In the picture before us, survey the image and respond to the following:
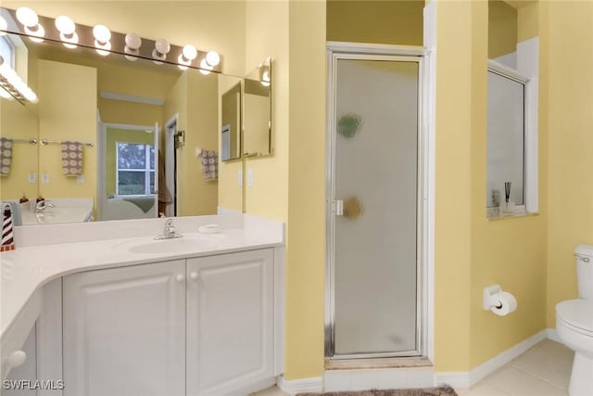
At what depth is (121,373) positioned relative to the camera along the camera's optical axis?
1312 mm

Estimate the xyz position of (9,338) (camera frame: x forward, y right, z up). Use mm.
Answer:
(805, -732, -360)

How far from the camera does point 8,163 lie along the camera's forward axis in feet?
4.98

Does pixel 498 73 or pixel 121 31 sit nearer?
pixel 121 31

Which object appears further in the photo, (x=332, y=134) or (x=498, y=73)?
(x=498, y=73)

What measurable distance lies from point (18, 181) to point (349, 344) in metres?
1.95

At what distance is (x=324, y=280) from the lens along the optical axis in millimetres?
1791

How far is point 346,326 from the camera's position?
187 centimetres

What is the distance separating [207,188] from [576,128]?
8.61 ft

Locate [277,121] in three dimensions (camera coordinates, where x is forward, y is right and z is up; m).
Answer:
(1.80, -0.11, 0.43)

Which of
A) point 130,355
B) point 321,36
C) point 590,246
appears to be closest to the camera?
point 130,355

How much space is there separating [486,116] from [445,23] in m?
0.60

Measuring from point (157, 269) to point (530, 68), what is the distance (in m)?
2.87

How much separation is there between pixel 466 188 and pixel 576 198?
1144mm

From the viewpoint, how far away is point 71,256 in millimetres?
1395

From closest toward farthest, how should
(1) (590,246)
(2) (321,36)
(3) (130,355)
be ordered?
(3) (130,355) → (2) (321,36) → (1) (590,246)

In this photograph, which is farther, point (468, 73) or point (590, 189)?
point (590, 189)

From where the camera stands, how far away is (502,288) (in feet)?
6.59

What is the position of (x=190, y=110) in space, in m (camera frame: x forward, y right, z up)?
(2.04, -0.69, 0.56)

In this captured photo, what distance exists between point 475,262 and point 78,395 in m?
2.01

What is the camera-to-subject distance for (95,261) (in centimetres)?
130

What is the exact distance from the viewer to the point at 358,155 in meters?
1.85

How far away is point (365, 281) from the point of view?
1.89 meters
